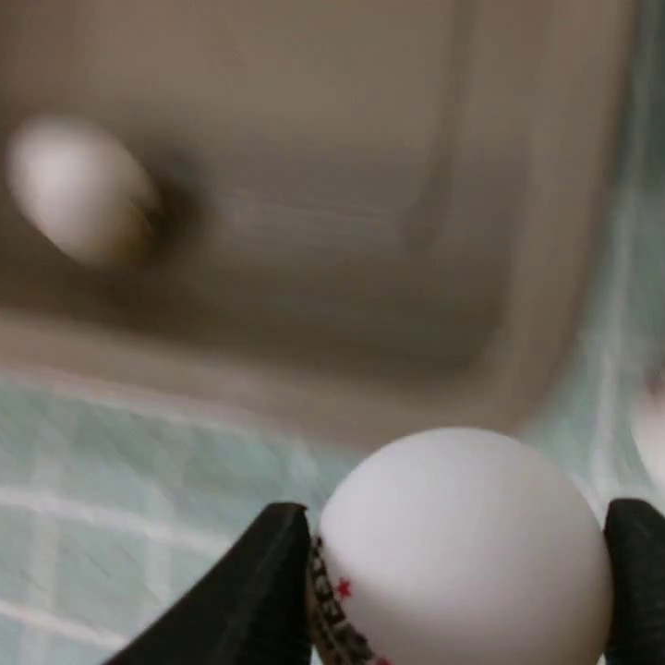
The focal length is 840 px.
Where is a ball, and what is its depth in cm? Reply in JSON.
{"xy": [461, 566], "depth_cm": 9.0}
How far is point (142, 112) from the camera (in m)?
0.274
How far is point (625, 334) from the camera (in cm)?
23.2
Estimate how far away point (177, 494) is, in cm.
27.0
